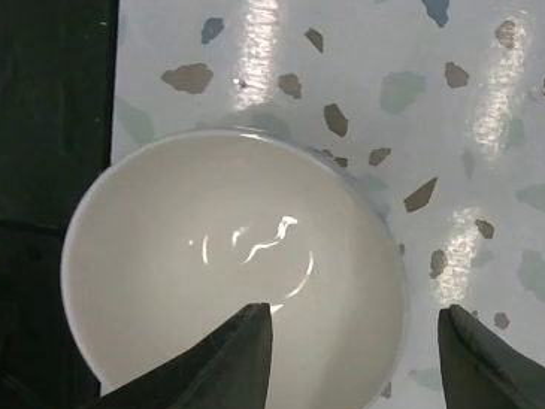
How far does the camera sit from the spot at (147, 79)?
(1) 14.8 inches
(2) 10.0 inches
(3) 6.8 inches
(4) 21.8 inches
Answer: (2) 10.0 inches
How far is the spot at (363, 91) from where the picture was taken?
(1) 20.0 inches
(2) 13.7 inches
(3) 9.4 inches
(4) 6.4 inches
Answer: (3) 9.4 inches
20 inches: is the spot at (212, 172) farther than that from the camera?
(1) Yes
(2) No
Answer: (2) No
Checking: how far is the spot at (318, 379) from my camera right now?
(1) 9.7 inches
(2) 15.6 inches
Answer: (1) 9.7 inches
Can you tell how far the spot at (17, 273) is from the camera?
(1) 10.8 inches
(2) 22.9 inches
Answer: (1) 10.8 inches
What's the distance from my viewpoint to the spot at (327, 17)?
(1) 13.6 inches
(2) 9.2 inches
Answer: (2) 9.2 inches
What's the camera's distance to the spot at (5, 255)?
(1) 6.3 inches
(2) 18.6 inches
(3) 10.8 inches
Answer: (3) 10.8 inches
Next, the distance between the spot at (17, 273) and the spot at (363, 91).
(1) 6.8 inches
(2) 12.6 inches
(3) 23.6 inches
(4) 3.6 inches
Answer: (1) 6.8 inches
